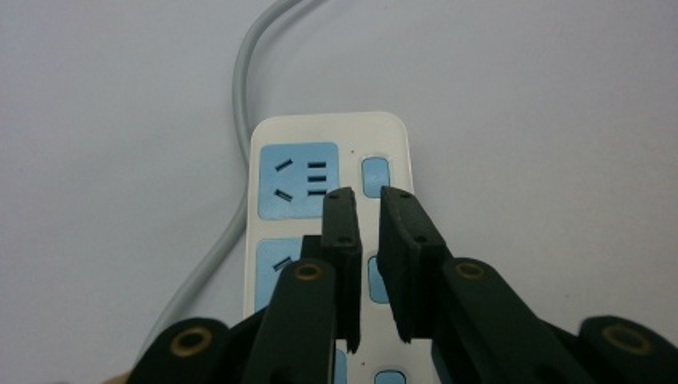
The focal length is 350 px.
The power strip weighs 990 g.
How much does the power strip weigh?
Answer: 990 g
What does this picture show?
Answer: A black robotic gripper is positioned over a white power strip with blue sockets, lying on a plain pale surface.
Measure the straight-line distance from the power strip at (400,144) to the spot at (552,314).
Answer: About 0.10 meters
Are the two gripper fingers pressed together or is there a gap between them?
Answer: There's a gap between them
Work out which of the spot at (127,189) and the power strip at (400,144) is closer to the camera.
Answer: The power strip at (400,144)
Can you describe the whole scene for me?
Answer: A white power strip with blue socket panels and blue switches lies on a plain, pale surface, with a grey cable curving along its left side. In the foreground, two black gripper fingers reach over it from the bottom of the view and hide part of it.
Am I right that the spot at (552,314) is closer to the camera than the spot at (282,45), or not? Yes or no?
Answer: Yes
